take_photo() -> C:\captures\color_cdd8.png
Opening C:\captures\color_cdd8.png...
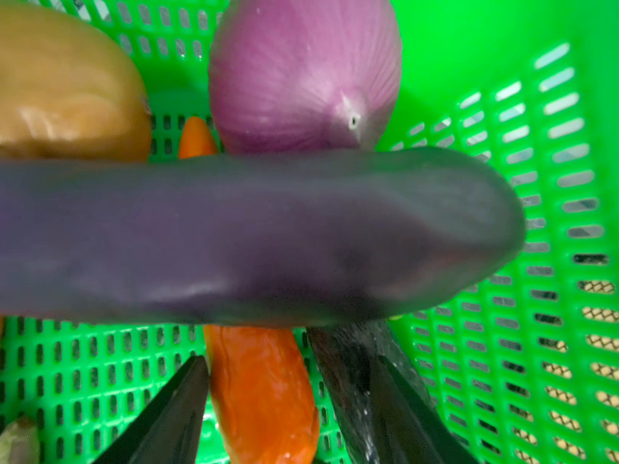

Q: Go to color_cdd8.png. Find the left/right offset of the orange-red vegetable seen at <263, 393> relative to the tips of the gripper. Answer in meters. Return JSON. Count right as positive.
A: {"right_m": -0.007}
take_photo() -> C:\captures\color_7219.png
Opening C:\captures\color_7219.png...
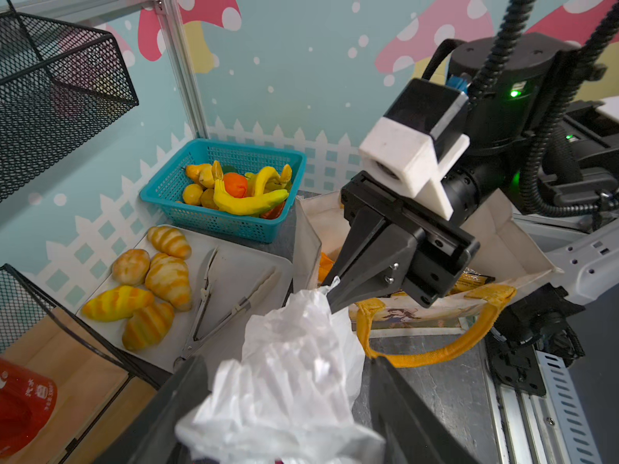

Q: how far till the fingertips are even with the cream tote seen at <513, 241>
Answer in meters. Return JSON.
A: {"answer_m": 0.234}
